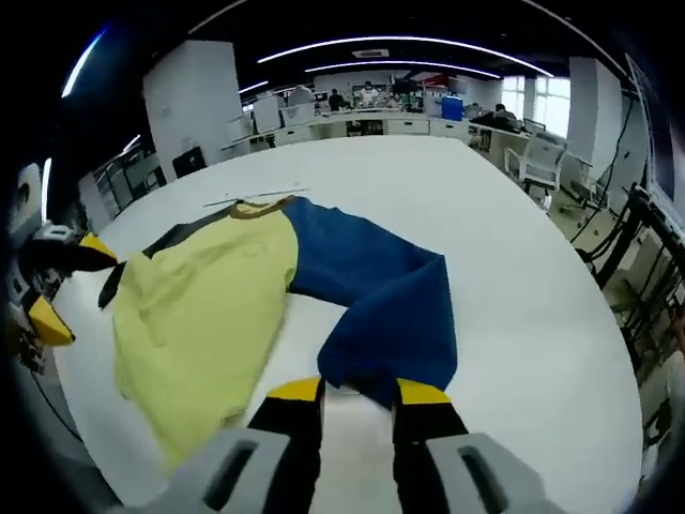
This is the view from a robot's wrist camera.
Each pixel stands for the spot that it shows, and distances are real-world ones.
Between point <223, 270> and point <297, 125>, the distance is 2.217 m.
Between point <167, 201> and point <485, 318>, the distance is 1.006 m.
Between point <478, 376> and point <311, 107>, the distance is 2.594 m.
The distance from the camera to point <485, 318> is 0.170 m.
